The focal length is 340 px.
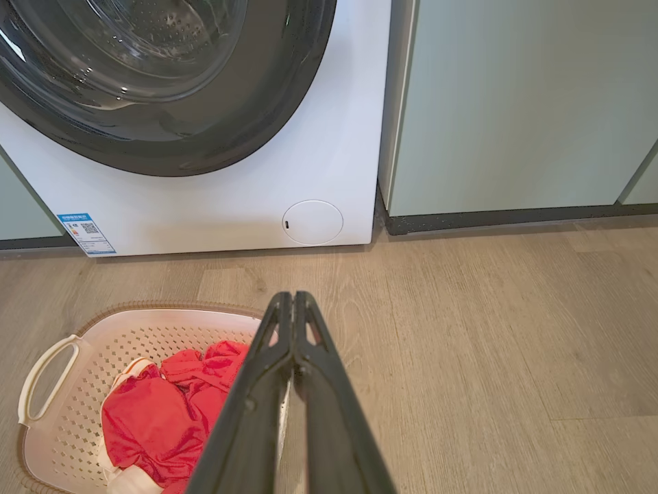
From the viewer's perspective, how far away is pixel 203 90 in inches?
17.03

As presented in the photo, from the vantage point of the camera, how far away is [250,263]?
27.00 inches

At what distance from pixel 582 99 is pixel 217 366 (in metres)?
0.647

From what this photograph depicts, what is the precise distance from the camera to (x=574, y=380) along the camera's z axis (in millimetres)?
518

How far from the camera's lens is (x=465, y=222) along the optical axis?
2.238ft

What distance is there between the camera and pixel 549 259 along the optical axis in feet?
2.255

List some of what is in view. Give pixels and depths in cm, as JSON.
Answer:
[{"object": "basket", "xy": [79, 405], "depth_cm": 39.1}]

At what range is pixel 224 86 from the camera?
1.389 feet

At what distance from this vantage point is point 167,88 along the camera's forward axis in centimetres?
44.0

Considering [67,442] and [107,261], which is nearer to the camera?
[67,442]

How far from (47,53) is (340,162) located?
43.1 centimetres

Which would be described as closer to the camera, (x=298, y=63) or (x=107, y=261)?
(x=298, y=63)

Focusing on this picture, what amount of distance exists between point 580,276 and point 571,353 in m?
0.174

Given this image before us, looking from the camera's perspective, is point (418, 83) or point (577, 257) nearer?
point (418, 83)

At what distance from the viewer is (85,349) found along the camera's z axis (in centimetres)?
40.7

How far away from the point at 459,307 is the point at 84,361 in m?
0.579

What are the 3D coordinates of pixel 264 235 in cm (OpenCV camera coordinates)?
(-12.7, -2.2, 64.8)

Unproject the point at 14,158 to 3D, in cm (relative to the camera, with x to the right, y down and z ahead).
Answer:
(-51.9, -14.6, 49.0)
